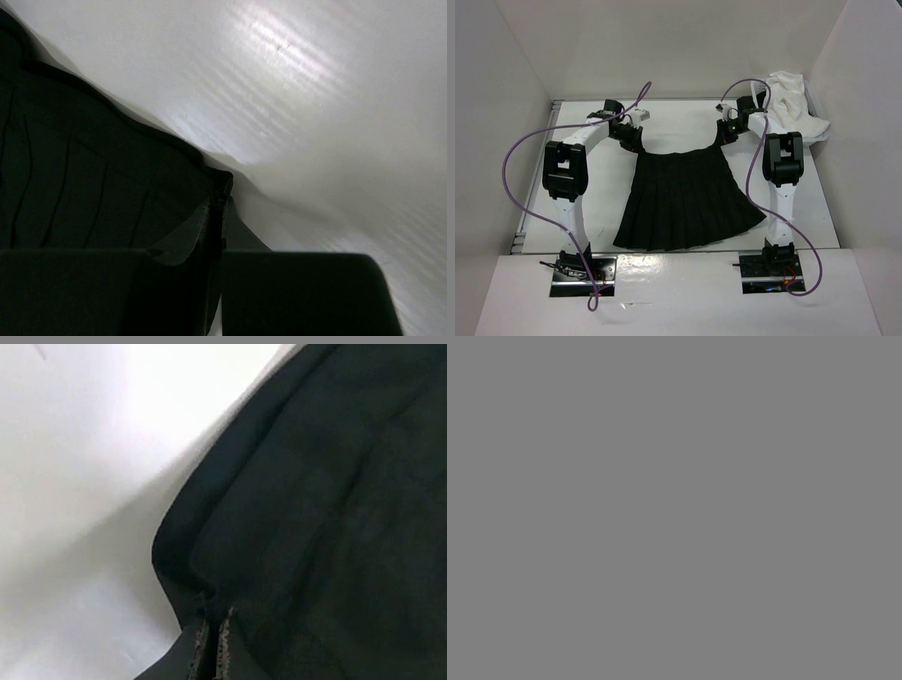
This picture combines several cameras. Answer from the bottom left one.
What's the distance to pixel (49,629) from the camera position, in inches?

about 7.1 in

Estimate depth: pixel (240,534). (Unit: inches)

about 7.5 in

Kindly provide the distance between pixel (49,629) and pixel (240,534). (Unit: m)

about 0.075 m

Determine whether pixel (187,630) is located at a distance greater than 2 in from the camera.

yes

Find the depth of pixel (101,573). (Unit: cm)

about 18.4 cm

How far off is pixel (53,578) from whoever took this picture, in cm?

about 17.8 cm

